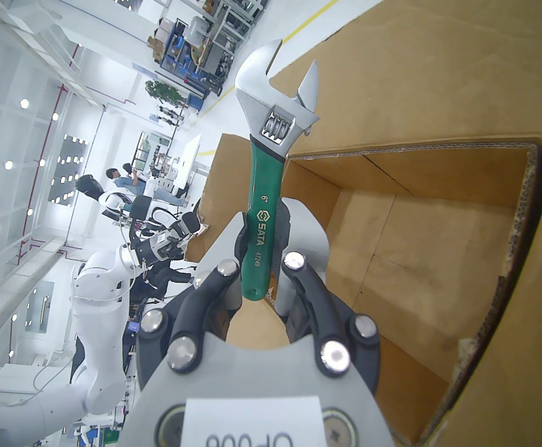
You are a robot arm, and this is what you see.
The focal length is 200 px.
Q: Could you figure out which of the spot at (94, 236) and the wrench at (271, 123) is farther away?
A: spot at (94, 236)
